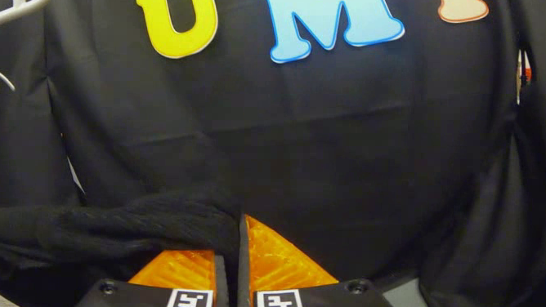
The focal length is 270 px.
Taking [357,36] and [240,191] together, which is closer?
[357,36]

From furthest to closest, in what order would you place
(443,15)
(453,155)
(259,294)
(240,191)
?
1. (240,191)
2. (453,155)
3. (443,15)
4. (259,294)

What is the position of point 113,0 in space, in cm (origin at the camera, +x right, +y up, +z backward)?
(-55.0, 58.9, -63.6)

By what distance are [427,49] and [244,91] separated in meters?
0.481

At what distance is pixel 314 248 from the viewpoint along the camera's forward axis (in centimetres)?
75.2

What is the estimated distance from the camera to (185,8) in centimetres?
61.4

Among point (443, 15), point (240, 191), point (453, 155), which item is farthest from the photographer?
point (240, 191)

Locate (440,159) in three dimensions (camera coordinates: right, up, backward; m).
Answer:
(0.436, -0.041, -0.581)

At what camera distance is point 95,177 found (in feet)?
2.755

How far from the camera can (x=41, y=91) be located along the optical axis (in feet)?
2.398

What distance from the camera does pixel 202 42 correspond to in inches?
25.09

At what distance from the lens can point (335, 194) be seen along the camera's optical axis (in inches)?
26.75

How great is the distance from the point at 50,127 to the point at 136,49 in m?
0.554

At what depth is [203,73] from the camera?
668 mm

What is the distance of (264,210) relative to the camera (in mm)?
747

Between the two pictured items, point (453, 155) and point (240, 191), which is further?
point (240, 191)

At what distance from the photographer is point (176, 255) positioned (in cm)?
10.2

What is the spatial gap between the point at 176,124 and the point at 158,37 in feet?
1.016

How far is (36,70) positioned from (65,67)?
0.193 meters

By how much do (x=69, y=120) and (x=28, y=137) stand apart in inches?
8.58

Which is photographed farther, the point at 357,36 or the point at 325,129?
the point at 325,129

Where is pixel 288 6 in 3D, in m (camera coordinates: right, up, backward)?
(0.053, 0.408, -0.554)

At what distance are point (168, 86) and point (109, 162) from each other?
0.416 metres
